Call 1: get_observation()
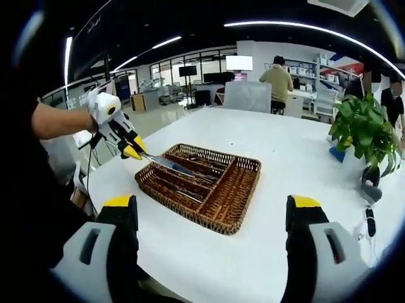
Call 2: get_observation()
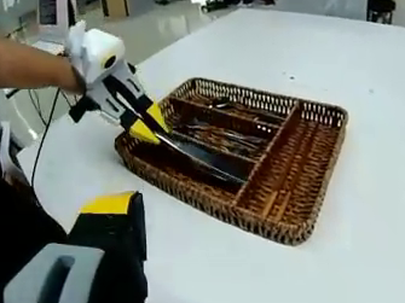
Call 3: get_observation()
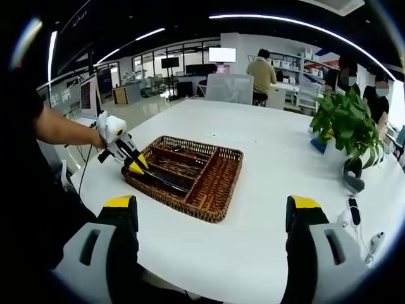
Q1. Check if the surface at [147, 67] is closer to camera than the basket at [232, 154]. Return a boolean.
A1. False

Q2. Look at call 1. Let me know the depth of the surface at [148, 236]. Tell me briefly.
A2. 242 mm, roughly.

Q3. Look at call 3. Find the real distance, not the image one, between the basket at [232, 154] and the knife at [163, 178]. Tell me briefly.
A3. Somewhere around 249 mm.

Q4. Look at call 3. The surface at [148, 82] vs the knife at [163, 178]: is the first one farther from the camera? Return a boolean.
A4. True

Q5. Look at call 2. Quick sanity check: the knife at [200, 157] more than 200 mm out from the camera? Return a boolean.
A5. True

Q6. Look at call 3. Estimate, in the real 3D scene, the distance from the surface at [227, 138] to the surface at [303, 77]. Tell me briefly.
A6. My estimate is 4925 mm.

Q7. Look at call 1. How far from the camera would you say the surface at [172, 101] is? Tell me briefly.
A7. Roughly 5448 mm from the viewpoint.

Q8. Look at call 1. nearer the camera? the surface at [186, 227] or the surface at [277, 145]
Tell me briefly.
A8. The surface at [186, 227] is in front.

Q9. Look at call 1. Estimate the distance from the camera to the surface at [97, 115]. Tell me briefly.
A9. The camera is 217 mm from the surface at [97, 115].

